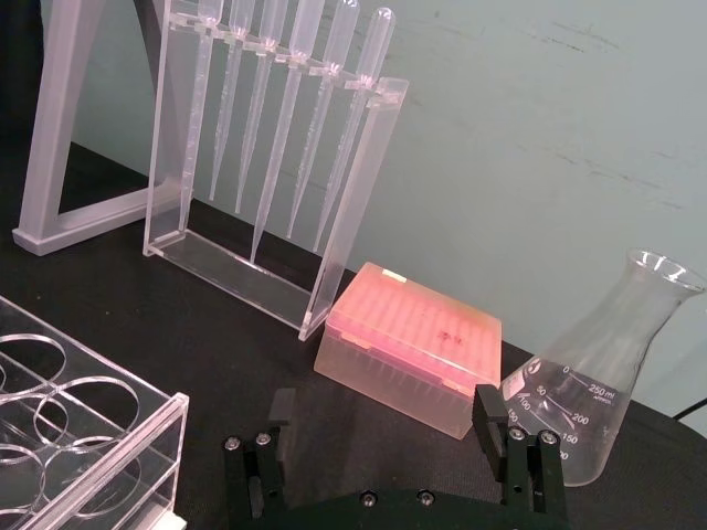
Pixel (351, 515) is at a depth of 10.7 centimeters.
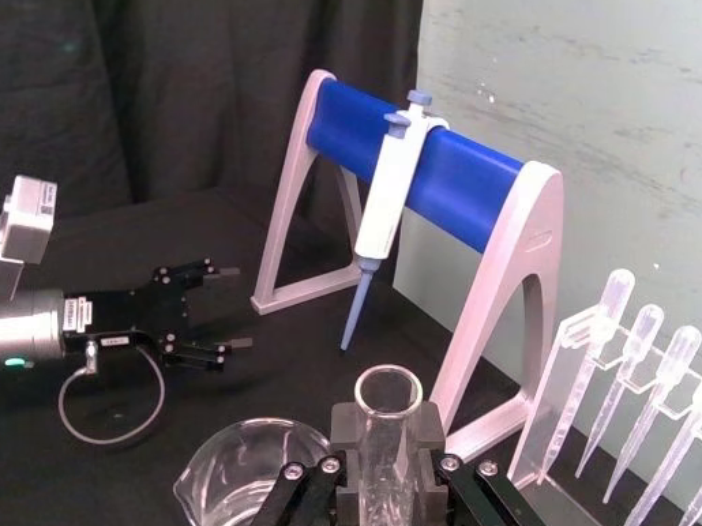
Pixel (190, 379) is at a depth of 54.3 centimeters.
